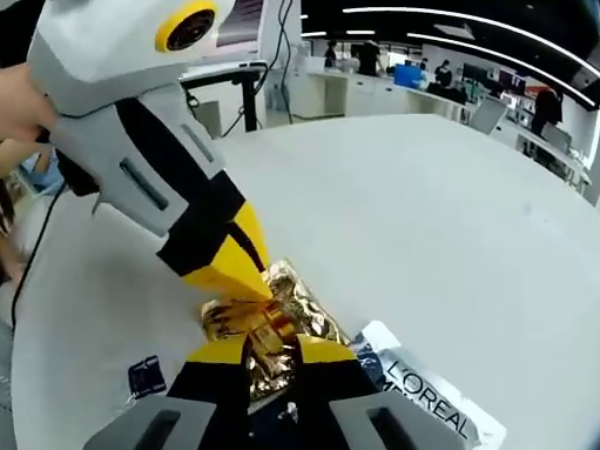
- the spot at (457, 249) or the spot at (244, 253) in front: The spot at (244, 253).
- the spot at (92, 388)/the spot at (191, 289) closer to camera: The spot at (92, 388).
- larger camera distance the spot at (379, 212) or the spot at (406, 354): The spot at (379, 212).
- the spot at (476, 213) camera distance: 23.7 centimeters.
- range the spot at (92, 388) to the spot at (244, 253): 12.3 centimeters.
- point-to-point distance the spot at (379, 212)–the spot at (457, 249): 8.2 centimeters.
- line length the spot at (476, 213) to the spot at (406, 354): 21.0 centimeters.
